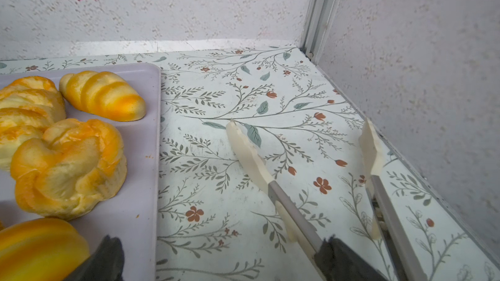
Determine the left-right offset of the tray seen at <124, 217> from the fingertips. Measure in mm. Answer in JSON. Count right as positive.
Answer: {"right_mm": -86}
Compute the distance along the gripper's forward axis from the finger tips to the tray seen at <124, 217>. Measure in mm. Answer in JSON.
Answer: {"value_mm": 68}
